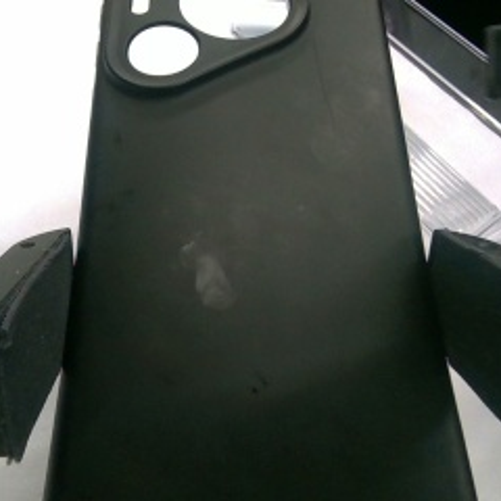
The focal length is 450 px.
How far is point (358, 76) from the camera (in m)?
0.108
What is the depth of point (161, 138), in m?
0.104
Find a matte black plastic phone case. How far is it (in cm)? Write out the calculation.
Location: (255, 389)
Opposite edges: (80, 250), (422, 250)
Apparent size = 422 - 80 = 342 px
Real size ~ 7.2 cm
Depth = focal length * real size / apparent size = 450 * 7.2 / 342 = 9.5 cm
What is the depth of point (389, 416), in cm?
8.4
